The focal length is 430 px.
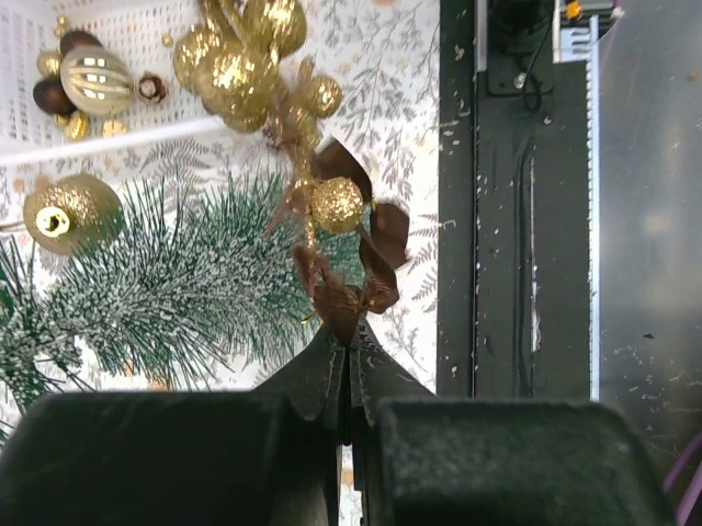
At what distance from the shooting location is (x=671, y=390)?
44.0cm

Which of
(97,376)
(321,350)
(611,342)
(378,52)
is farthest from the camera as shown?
(97,376)

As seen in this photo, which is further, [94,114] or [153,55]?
[153,55]

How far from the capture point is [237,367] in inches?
20.19

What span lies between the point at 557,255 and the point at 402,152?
20.9 centimetres

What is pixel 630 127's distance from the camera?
45.9cm

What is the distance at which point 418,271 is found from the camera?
48.9cm

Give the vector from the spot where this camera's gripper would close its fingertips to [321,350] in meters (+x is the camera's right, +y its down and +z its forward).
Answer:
(-0.006, 0.002, -0.040)

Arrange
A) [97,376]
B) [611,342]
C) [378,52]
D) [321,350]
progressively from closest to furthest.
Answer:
[321,350], [611,342], [378,52], [97,376]

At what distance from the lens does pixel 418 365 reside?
0.313ft

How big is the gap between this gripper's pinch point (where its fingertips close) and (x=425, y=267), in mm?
350

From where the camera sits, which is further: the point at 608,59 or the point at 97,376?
the point at 97,376

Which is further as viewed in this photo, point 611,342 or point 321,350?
point 611,342

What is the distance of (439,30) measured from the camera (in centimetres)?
50.0

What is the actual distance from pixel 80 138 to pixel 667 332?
722 millimetres

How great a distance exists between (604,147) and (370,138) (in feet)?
0.850

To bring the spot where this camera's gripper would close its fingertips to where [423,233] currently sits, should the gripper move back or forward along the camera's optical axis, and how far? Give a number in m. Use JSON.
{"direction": "forward", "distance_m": 0.342}

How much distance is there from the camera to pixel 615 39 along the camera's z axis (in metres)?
0.466

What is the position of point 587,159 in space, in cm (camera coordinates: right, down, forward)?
(25.7, -11.8, 46.4)

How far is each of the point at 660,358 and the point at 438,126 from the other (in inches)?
13.64

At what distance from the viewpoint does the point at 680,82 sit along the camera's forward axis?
454 mm

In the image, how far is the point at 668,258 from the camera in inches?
17.60

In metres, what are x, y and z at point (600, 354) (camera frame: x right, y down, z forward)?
(0.265, 0.094, 0.453)

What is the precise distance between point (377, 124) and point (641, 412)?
0.505 m

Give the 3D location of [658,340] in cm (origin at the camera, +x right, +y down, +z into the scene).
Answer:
(32.2, 7.7, 44.4)

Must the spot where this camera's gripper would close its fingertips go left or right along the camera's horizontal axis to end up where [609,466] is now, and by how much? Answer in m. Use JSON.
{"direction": "right", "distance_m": 0.021}
